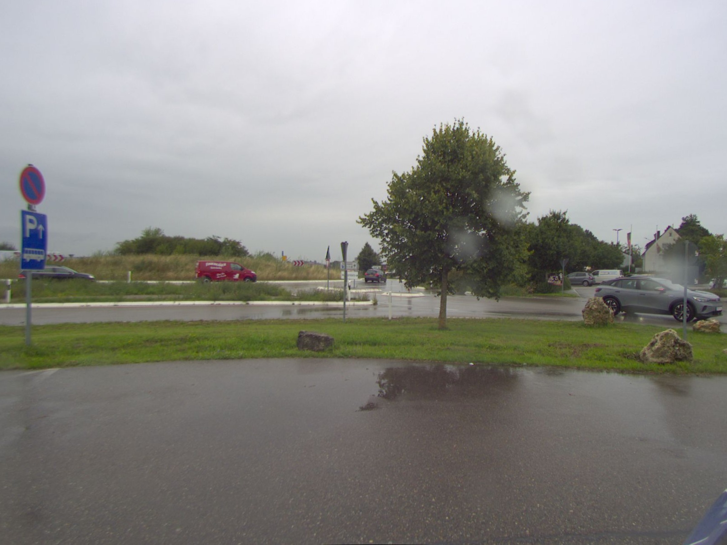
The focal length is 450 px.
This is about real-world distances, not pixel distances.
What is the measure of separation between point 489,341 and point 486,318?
8881mm

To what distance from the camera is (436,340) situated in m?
8.50

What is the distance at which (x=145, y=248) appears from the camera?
54665mm

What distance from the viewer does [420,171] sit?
1194cm

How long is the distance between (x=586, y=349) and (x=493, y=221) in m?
4.56

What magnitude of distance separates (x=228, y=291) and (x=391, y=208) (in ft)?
61.6

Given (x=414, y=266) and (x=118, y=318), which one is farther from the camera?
(x=118, y=318)

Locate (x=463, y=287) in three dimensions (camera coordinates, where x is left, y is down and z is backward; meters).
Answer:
(-3.21, 0.46, -14.37)

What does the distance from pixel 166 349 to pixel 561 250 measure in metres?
32.0

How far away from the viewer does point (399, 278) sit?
12.8 metres

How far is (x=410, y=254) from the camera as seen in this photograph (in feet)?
40.7

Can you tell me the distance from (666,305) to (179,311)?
2070 centimetres

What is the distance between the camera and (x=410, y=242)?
37.8 ft

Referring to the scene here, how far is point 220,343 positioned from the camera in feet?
25.8

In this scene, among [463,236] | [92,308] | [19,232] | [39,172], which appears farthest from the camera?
[92,308]

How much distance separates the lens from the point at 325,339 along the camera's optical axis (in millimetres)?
7892

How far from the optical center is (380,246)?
46.3ft

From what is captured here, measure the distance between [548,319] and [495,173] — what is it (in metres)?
7.31

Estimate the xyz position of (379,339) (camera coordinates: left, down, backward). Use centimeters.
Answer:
(-31, 120, -851)

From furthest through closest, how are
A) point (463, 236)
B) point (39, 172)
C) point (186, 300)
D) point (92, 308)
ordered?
1. point (186, 300)
2. point (92, 308)
3. point (463, 236)
4. point (39, 172)

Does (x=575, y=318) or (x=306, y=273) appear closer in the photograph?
(x=575, y=318)

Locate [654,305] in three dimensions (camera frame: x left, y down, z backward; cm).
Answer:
(-1149, 125, -1741)

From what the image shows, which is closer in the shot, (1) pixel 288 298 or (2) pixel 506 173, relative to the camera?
(2) pixel 506 173
